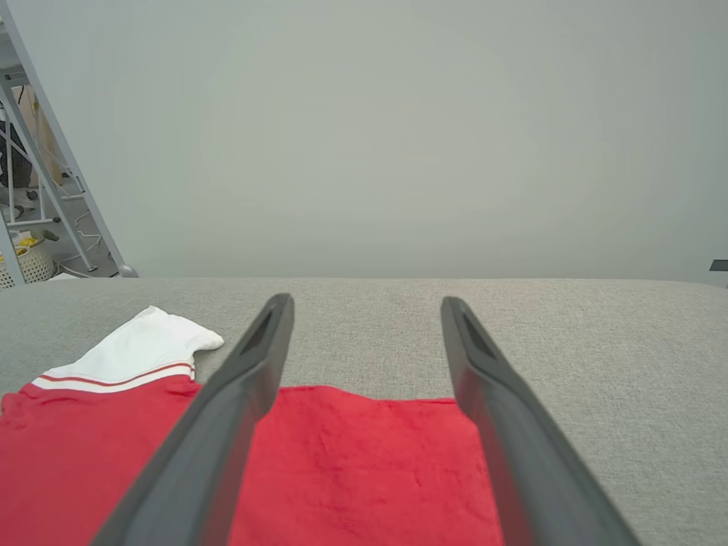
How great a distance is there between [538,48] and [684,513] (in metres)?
0.462

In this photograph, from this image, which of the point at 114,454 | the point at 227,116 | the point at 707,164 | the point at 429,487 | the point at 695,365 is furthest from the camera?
the point at 227,116

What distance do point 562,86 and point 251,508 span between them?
532 millimetres

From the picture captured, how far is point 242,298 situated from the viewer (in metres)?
0.423

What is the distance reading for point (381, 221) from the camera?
0.603 metres

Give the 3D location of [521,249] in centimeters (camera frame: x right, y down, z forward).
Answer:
(23.8, -3.6, 57.4)

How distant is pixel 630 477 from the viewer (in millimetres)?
220

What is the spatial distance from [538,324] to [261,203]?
47.8cm

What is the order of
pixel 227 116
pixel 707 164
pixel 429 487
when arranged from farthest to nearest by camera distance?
1. pixel 227 116
2. pixel 707 164
3. pixel 429 487

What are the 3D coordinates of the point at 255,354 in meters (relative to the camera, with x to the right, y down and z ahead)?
(-0.025, 0.019, 0.084)

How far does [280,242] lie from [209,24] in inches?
13.48

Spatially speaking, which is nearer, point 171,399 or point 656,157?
point 171,399

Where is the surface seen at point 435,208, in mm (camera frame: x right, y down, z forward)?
(108, -98, 571)

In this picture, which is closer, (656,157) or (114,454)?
(114,454)

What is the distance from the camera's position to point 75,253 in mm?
1452

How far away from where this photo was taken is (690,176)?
1.549ft

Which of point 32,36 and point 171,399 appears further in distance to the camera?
point 32,36

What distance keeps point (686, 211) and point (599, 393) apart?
1.249 feet

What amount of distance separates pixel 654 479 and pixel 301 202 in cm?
54.1

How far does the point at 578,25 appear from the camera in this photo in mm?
418

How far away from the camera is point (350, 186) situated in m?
0.583

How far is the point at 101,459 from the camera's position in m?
0.250

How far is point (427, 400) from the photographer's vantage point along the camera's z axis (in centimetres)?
26.9
